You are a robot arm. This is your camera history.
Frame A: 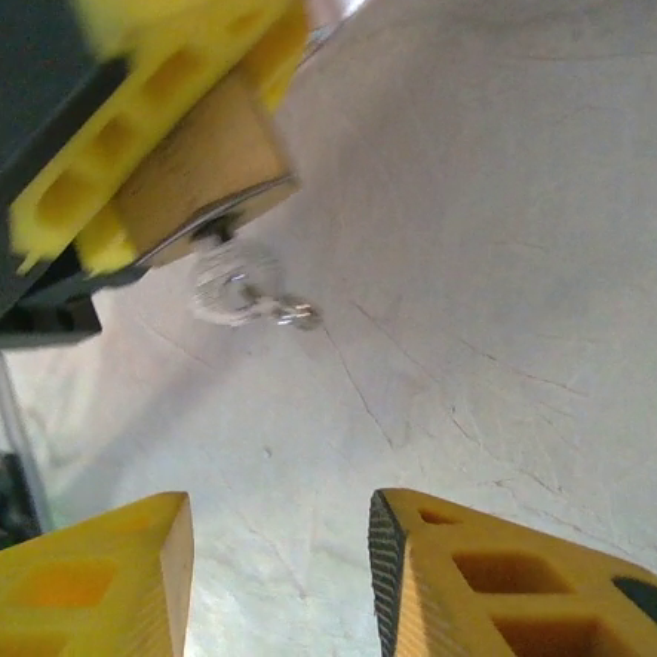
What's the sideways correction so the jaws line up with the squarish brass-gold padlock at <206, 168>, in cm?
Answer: For the squarish brass-gold padlock at <206, 168>: 1.2 cm left.
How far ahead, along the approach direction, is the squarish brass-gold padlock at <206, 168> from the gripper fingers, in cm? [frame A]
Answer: That'd be 2.3 cm.
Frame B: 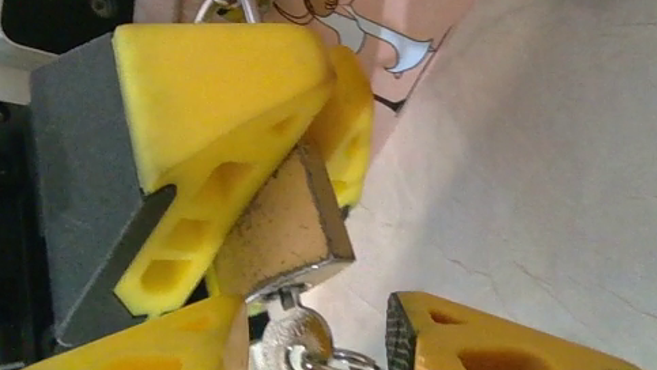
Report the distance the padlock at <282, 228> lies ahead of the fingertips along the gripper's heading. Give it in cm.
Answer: It's 1.2 cm.
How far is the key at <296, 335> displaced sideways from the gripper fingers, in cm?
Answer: 0.4 cm left, more or less.
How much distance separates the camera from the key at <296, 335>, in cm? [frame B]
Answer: That's 9.5 cm.
